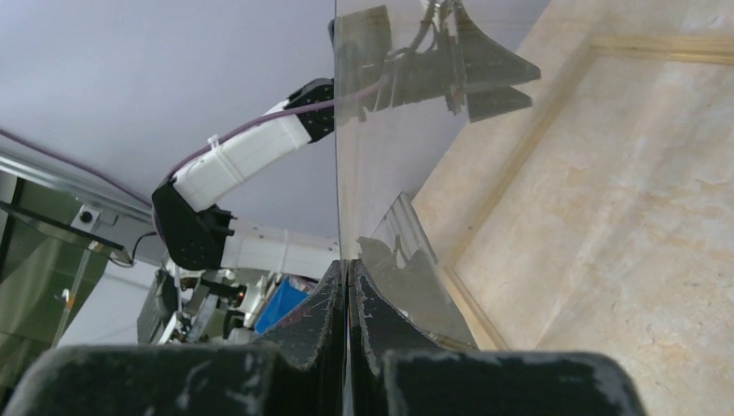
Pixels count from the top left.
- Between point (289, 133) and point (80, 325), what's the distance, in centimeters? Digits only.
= 377.7
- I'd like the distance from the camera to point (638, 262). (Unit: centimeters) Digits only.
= 39.5
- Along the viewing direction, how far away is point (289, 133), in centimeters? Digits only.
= 50.5
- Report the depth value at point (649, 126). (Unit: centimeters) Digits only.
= 44.3
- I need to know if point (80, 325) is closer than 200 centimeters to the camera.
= no
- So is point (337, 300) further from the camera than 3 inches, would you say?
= yes
